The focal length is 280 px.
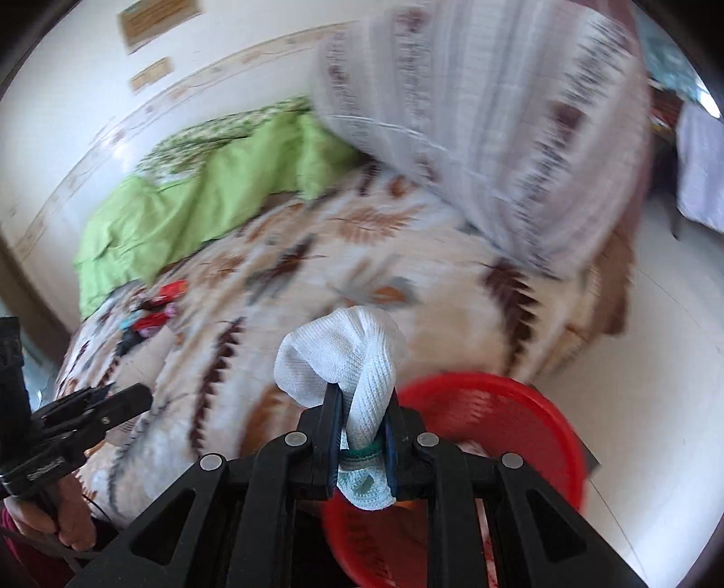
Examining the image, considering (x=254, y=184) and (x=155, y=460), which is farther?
(x=254, y=184)

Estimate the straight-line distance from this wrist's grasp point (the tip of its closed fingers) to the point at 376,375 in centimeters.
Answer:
3.9

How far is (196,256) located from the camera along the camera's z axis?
0.658m

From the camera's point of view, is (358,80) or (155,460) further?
(358,80)

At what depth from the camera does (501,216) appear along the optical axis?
0.258 meters

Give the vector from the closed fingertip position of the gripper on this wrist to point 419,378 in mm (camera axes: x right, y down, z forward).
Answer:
(59, 27, 128)

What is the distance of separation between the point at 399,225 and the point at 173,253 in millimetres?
642

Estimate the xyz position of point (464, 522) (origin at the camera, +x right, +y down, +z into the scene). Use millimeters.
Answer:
(25, 49, 47)

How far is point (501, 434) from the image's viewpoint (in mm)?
228

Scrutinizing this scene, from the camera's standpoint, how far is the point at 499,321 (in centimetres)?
27.2

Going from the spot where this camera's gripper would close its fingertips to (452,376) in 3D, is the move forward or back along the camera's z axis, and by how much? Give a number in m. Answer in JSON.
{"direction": "forward", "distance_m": 0.102}

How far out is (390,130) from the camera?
428 millimetres

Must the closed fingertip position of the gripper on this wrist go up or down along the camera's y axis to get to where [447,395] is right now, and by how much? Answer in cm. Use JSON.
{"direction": "down", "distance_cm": 4.0}

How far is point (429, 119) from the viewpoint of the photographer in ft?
1.011

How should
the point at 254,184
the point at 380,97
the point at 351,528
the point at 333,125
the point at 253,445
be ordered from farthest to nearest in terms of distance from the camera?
the point at 254,184 → the point at 333,125 → the point at 380,97 → the point at 253,445 → the point at 351,528

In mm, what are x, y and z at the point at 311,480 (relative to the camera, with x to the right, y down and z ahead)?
(-12, 46, 65)

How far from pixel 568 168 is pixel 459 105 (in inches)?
5.97

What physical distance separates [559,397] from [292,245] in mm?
579

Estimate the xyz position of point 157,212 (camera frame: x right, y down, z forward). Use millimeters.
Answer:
(-581, -291, 618)

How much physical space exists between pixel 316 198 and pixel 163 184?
0.504 meters

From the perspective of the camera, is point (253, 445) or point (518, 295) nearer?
point (253, 445)

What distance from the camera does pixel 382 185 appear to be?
0.599 metres

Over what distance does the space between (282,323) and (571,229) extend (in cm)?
35.1

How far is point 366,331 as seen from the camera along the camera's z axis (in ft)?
0.352

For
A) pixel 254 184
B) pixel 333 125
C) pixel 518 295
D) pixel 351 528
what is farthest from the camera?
pixel 254 184

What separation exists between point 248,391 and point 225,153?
0.756m

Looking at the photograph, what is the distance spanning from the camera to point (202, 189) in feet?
2.171
